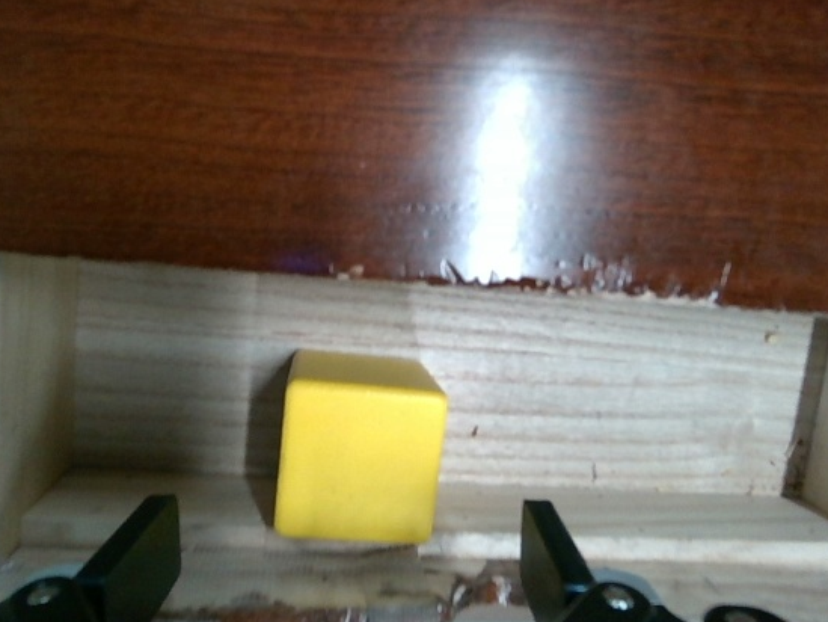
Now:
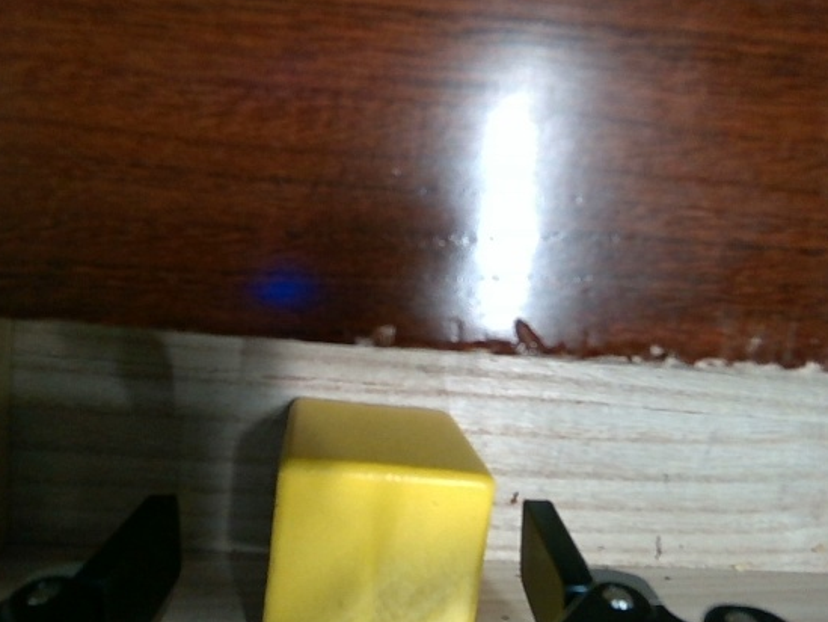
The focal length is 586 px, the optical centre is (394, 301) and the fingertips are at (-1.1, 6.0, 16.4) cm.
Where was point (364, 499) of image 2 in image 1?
[349, 411]
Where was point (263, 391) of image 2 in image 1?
[272, 345]
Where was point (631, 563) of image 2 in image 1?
[572, 486]
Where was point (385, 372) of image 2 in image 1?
[368, 328]
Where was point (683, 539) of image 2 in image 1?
[615, 466]
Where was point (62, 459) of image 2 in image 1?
[114, 399]
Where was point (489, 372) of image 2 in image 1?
[451, 328]
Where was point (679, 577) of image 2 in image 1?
[611, 495]
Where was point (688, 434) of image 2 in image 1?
[615, 378]
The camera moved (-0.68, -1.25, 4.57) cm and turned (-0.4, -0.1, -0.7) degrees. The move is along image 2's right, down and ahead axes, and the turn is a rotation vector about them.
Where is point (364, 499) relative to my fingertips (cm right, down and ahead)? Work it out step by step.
Same point in image 1: (349, 411)
Lens distortion: small
Corrected for the turn = (349, 411) rotated by (0.4, 0.1, 0.7) degrees = (349, 406)
Shift in y = 406 - 499 = -93 px
Pixels from centre = 406 - 301 = 105 px
Depth = (focal length * move down - pixels from centre * move ahead) / shift = (586 * (-1.25) - 105 * 4.57) / (-93) = (-732.5 - 479.85) / (-93) = -1212.35 / (-93) = 13.0 cm
Right of the camera = (x - centre x) * depth / focal length = (364 - 394) * 13.0 / 586 = -0.7 cm
Down from the camera = (y - centre y) * depth / focal length = (499 - 301) * 13.0 / 586 = 4.4 cm
From the fingertips = (right, down, depth) - fingertips = (-0.7, 4.4, 13.0) - (-1.1, 6.0, 16.4) = (0.4, -1.6, -3.4) cm
Would closing now pinch that exact spot? no
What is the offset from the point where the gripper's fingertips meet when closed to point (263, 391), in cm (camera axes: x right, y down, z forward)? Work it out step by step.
Same point in image 1: (272, 345)
Lens distortion: small
Corrected for the turn = (272, 345) rotated by (0.4, 0.1, 0.7) degrees = (273, 339)
Shift in y = 339 - 391 = -52 px
Pixels from centre = 339 - 301 = 38 px
Depth = (focal length * move down - pixels from centre * move ahead) / shift = (586 * (-1.25) - 38 * 4.57) / (-52) = (-732.5 - 173.66) / (-52) = -906.16 / (-52) = 17.4 cm
Right of the camera = (x - centre x) * depth / focal length = (263 - 394) * 17.4 / 586 = -3.9 cm
Down from the camera = (y - centre y) * depth / focal length = (391 - 301) * 17.4 / 586 = 2.7 cm
From the fingertips = (right, down, depth) - fingertips = (-3.9, 2.7, 17.4) - (-1.1, 6.0, 16.4) = (-2.8, -3.3, 1.0) cm
Would closing now pinch that exact spot? no
